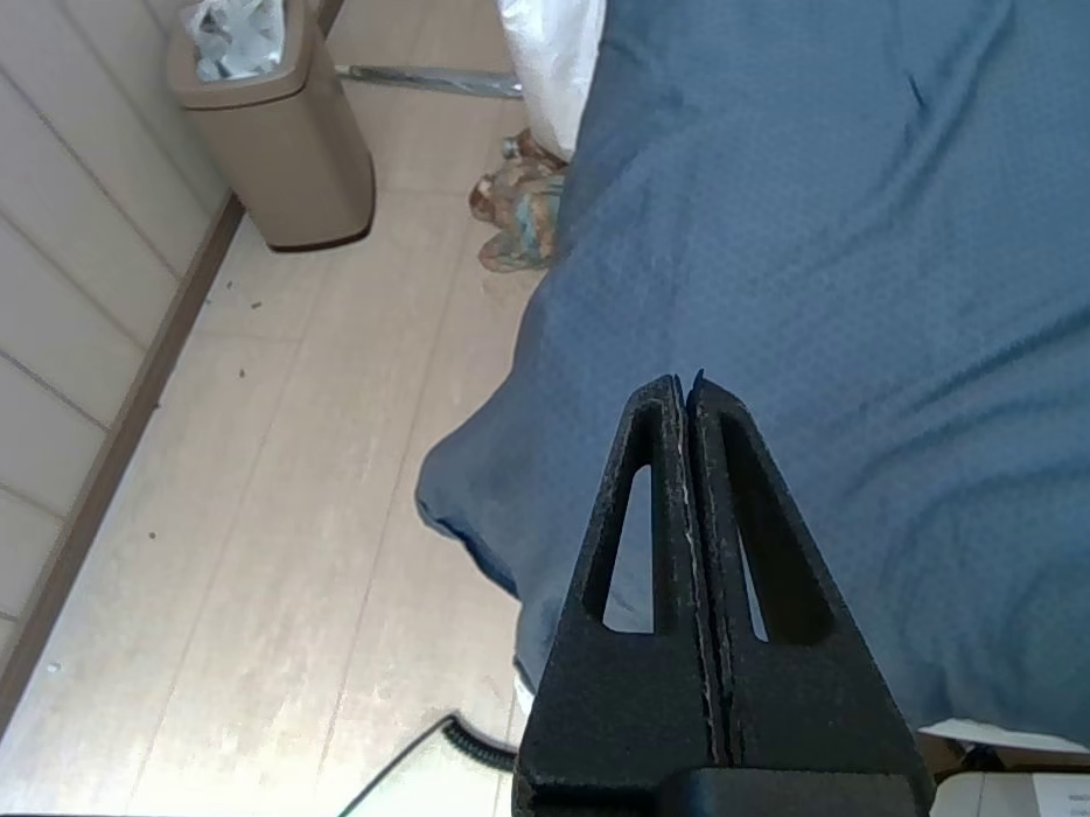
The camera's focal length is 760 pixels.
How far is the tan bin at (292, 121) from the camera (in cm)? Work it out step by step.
Actual span ≈ 21.8 cm
Endpoints: (213, 153), (345, 101)
Span in the image = √((345 - 213)² + (153 - 101)²) = 142 px
Depth = focal length × actual span / span in the image = 760 × 21.8 / 142 = 116.7 cm
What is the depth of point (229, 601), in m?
1.106
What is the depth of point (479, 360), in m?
1.256
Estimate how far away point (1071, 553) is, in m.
0.359
